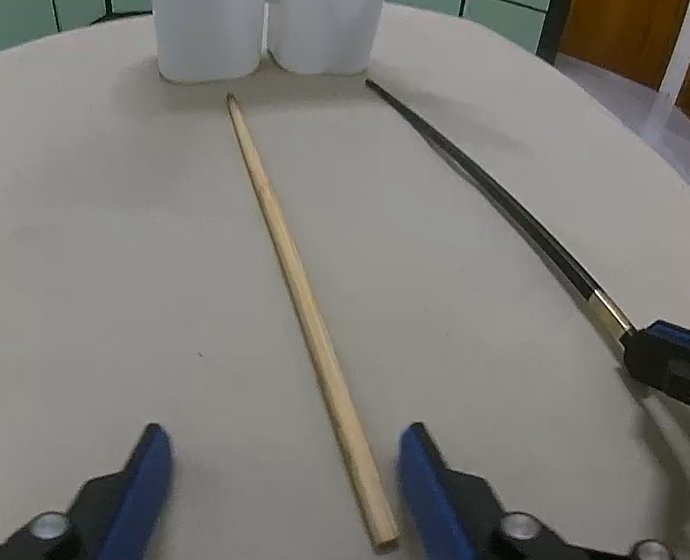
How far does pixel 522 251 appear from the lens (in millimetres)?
192

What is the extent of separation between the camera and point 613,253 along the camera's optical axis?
20.3 cm

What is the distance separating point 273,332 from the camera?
0.489ft

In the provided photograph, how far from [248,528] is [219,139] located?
181mm

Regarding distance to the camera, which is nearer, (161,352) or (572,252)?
(161,352)

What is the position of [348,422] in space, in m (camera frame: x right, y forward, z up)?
(0.001, 0.128, -0.039)

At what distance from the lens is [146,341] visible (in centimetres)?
14.0

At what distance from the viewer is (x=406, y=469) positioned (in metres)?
0.11

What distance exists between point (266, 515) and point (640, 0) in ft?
9.96

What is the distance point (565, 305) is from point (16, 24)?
1.95 metres

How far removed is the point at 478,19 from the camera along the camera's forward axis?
183.7cm

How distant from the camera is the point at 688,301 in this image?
0.620ft

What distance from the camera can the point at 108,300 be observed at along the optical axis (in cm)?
14.9

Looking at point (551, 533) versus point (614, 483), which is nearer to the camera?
point (551, 533)

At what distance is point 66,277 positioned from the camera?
0.15 m

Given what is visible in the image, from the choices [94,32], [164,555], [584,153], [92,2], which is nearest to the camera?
[164,555]

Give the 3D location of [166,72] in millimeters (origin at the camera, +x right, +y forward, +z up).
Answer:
(-106, 264, 131)

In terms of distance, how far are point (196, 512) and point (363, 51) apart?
11.25 inches

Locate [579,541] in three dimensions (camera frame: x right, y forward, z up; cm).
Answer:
(6.9, 11.1, -7.2)

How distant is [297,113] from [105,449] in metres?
0.20

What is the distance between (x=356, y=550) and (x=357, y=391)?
47 mm

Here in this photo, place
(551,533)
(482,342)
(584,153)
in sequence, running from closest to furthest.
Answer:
(551,533) → (482,342) → (584,153)

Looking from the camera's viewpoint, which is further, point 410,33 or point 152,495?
point 410,33
